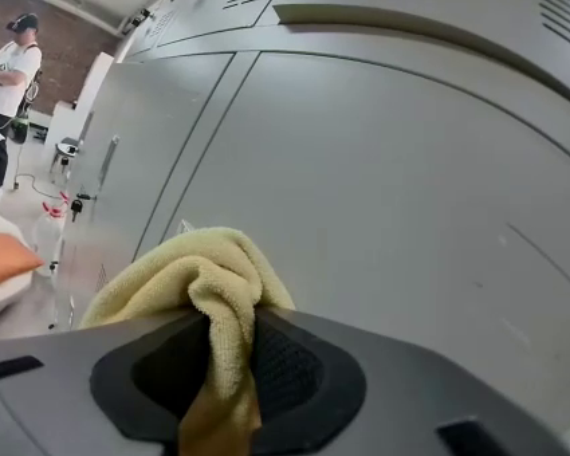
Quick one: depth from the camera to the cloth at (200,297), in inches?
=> 3.6 in
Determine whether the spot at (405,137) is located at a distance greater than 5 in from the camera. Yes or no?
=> no
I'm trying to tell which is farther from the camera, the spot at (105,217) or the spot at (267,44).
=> the spot at (105,217)
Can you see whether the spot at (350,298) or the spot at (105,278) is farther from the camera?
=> the spot at (105,278)
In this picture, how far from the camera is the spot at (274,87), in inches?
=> 4.6 in
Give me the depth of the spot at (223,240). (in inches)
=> 4.1 in
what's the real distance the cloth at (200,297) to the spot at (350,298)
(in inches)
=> 2.8 in
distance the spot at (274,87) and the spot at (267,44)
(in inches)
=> 1.9 in
